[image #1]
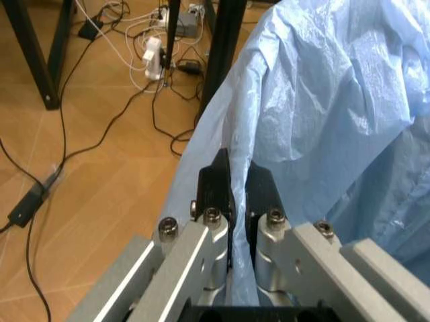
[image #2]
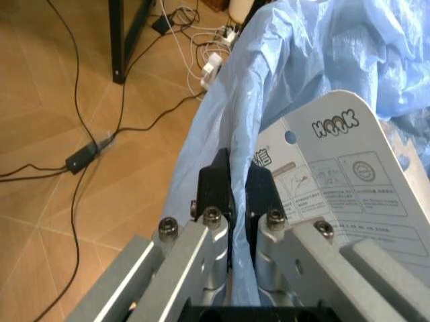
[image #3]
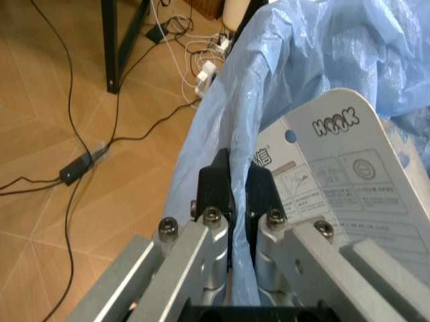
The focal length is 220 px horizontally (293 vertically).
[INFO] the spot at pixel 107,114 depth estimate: 1107 mm.
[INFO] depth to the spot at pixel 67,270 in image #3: 757 mm.
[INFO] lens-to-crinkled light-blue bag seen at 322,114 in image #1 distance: 130 mm.
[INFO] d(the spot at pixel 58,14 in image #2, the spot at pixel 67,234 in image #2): 1050 mm.
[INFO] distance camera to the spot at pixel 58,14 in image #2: 1265 mm.
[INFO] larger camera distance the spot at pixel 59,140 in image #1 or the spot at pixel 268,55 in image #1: The spot at pixel 59,140 in image #1.
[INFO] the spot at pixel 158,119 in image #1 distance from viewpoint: 1137 mm.
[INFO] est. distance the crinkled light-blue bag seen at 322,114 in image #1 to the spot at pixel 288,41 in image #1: 40 mm.
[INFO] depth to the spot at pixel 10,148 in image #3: 888 mm.
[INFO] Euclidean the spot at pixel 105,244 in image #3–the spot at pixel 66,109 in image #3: 570 mm.
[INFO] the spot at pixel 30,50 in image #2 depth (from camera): 1106 mm.
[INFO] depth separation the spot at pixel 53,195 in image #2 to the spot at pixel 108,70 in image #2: 367 mm.
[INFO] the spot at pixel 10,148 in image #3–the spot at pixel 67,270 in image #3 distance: 478 mm.
